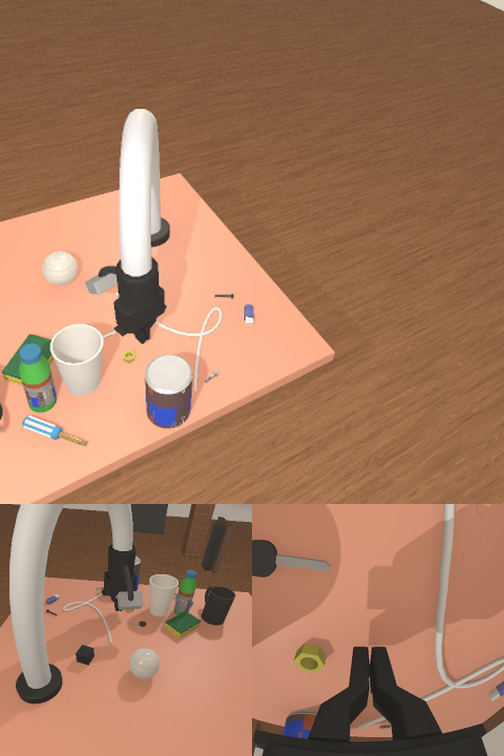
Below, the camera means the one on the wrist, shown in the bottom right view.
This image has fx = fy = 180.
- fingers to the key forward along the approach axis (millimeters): 11
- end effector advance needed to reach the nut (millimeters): 11
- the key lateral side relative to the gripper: left
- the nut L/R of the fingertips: left
